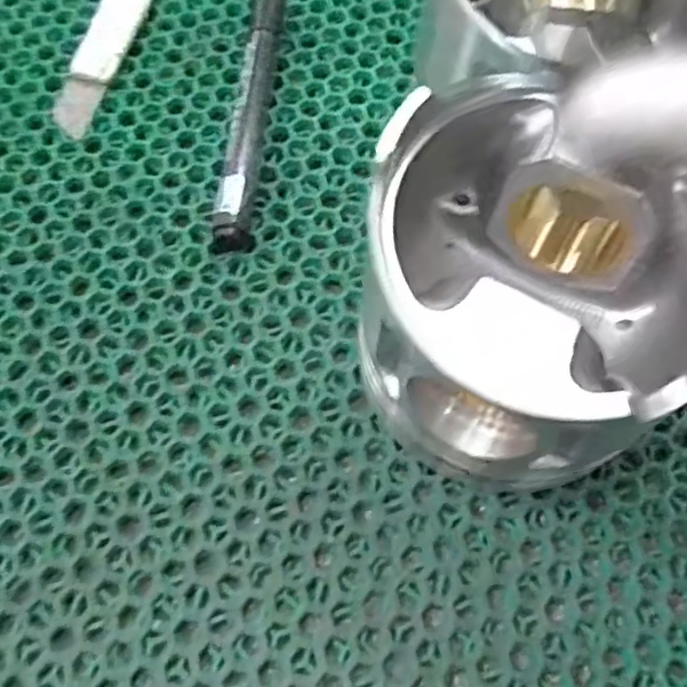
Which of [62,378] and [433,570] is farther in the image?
[62,378]

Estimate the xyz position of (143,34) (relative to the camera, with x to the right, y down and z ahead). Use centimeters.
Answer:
(-9.8, -15.1, 35.6)

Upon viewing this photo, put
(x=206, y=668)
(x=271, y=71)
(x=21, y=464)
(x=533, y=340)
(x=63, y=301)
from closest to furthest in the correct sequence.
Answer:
(x=533, y=340) → (x=206, y=668) → (x=21, y=464) → (x=63, y=301) → (x=271, y=71)

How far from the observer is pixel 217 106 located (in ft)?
1.120

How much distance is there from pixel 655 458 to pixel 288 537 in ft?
0.464

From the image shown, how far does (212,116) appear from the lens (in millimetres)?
339

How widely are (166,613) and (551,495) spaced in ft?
0.479

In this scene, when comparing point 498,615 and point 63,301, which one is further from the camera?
point 63,301

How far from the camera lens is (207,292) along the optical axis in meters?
0.298

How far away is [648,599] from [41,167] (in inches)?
12.05

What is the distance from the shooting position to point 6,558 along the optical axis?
250 mm

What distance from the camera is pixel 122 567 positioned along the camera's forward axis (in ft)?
0.823

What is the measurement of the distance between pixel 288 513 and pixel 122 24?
9.89 inches

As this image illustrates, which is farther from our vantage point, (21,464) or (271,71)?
(271,71)

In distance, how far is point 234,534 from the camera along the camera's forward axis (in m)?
0.257

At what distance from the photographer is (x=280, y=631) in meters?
0.243

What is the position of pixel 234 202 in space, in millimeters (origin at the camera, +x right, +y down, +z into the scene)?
(-45, -58, 299)

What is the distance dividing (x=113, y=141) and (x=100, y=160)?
0.012m

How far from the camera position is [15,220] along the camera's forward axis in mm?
311

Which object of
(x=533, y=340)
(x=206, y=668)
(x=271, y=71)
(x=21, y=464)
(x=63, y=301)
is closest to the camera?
(x=533, y=340)

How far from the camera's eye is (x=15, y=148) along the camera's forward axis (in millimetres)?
328

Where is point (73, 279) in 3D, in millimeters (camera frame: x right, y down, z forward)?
(-114, -27, 300)

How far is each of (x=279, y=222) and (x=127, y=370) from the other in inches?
3.58
